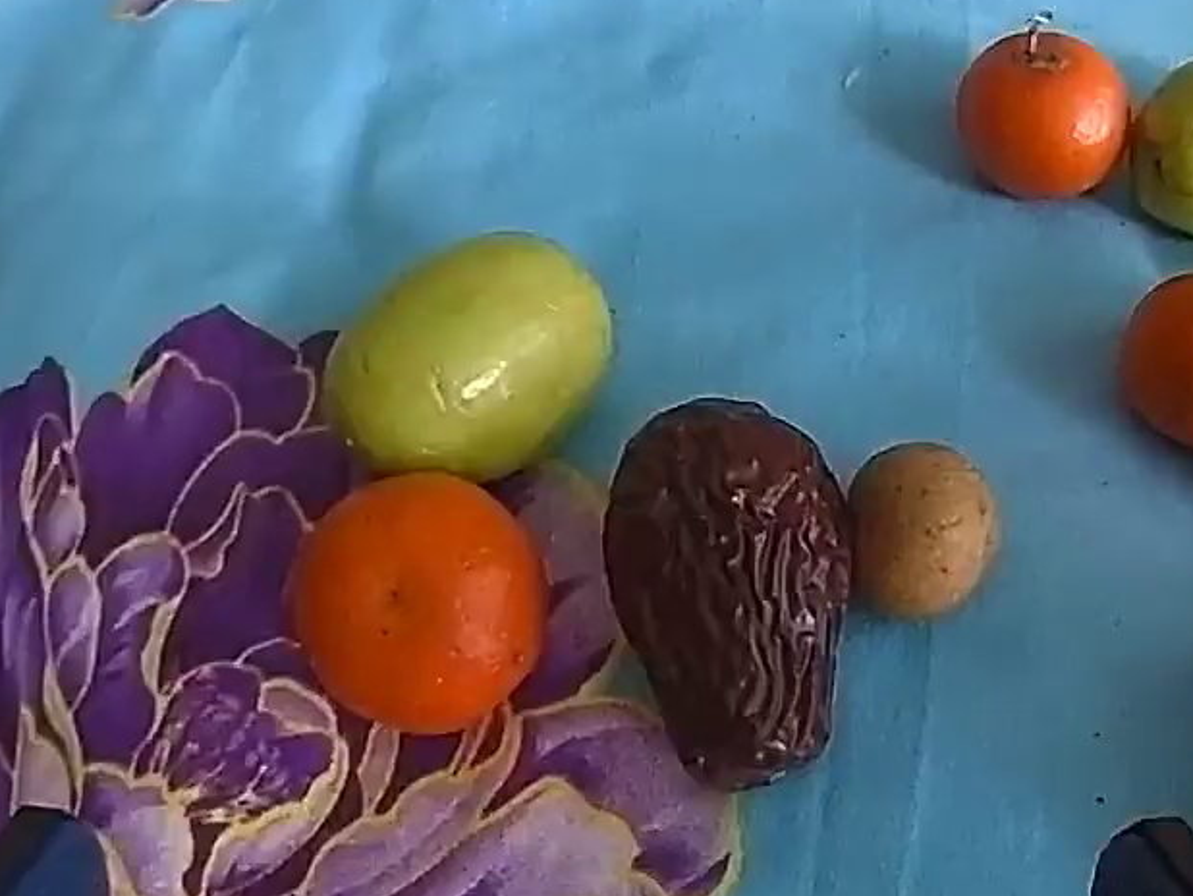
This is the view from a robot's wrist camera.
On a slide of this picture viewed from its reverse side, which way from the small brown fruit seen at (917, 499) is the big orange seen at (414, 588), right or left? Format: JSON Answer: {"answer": "right"}
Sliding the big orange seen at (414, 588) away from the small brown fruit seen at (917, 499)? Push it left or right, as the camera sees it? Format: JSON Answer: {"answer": "left"}
